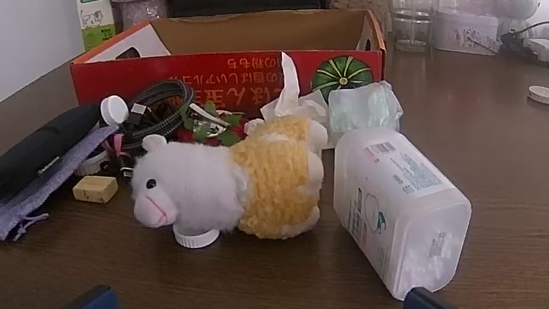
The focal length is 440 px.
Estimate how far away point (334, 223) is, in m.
0.287
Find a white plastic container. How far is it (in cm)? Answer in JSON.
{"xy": [395, 210], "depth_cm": 20.0}
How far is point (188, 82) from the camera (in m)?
0.416
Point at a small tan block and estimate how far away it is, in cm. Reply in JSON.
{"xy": [94, 187], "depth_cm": 32.4}
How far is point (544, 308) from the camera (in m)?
0.204
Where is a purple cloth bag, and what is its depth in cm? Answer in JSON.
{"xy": [25, 200], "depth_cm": 31.5}
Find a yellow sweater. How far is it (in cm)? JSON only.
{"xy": [277, 184], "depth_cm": 24.7}
